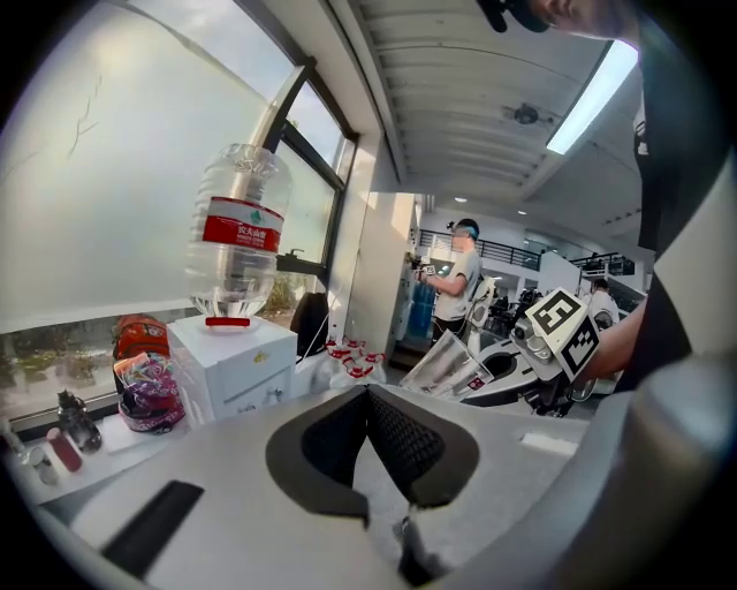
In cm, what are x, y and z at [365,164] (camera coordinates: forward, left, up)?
(152.4, 1.4, 134.8)

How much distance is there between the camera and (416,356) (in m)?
2.303

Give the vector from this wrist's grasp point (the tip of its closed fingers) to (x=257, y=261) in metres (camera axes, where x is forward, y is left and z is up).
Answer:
(0.264, 0.272, 0.137)

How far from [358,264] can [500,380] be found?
1473 mm

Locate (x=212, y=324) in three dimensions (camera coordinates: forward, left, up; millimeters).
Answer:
(325, 363, -68)

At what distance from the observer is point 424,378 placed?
205 millimetres

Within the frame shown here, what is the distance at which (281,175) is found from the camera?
383 mm

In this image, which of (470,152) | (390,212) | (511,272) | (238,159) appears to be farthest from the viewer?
(511,272)

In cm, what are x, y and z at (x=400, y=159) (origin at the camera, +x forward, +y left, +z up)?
(207.9, -47.3, 194.7)

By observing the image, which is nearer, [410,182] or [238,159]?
[238,159]

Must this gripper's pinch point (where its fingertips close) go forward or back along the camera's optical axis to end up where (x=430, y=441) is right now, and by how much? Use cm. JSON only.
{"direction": "back", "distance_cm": 5.6}

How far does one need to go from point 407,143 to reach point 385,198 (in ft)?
4.247

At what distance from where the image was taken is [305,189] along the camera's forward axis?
1167 mm

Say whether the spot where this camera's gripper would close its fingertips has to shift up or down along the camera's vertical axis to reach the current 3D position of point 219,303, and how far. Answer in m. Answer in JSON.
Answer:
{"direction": "up", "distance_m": 0.035}

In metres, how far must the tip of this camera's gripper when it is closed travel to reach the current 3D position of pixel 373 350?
1.493

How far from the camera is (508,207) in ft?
6.971

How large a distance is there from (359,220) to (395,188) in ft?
4.391

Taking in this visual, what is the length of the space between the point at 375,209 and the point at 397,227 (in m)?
0.287

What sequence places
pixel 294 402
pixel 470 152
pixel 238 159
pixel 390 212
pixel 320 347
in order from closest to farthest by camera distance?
pixel 294 402, pixel 238 159, pixel 320 347, pixel 390 212, pixel 470 152

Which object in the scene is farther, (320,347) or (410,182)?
(410,182)

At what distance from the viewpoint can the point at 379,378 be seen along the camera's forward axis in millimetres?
1119

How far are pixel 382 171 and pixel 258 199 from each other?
1909mm

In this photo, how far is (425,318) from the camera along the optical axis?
130.16 inches

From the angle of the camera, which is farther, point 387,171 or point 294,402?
point 387,171

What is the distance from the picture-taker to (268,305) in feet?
4.127

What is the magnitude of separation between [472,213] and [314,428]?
7572 mm

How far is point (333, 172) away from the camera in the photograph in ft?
4.448
